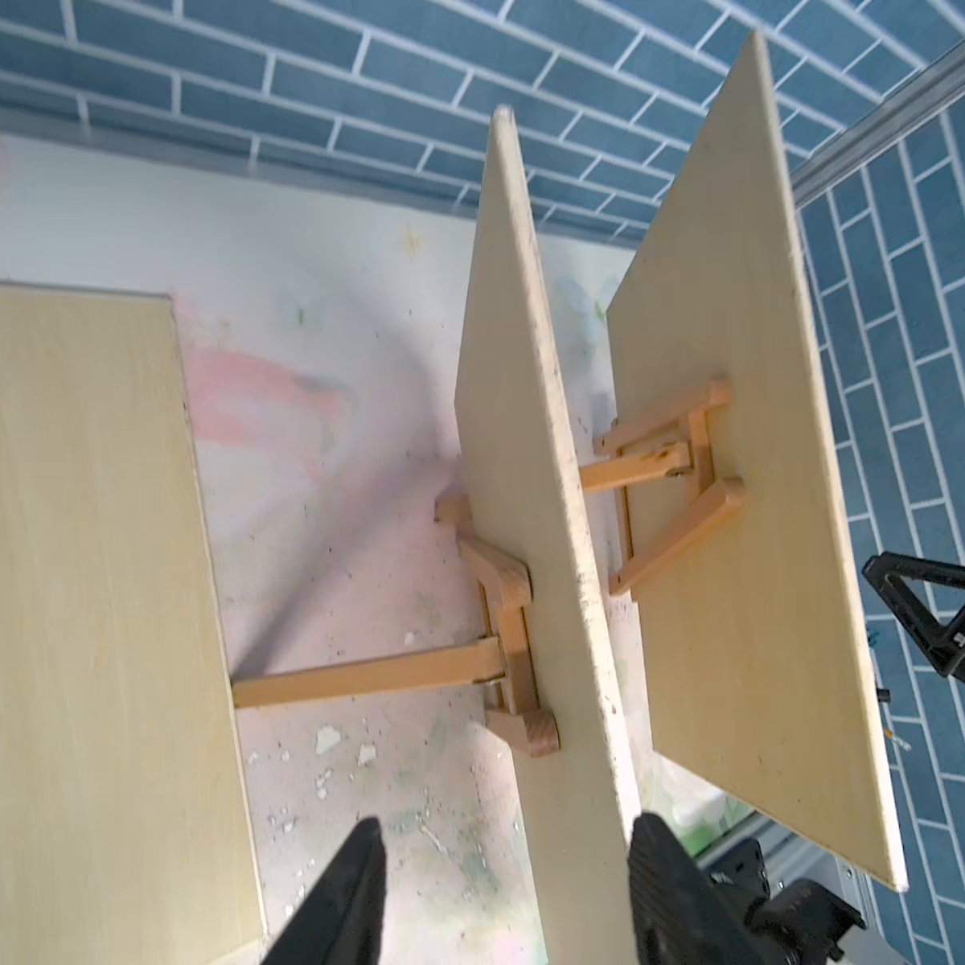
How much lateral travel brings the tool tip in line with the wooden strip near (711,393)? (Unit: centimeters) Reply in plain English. 14.0 cm to the right to line up with the wooden strip near (711,393).
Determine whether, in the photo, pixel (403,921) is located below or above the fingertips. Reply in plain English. Pixel (403,921) appears below the fingertips in the photo.
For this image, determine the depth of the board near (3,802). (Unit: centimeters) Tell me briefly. Approximately 32.5 cm.
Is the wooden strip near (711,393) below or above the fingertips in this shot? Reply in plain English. In the shot, the wooden strip near (711,393) is above the fingertips.
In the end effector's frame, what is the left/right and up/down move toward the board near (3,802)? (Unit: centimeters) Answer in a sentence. Aligning the claw with the board near (3,802) in the gripper's frame takes 30.5 cm to the left and 20.2 cm down.
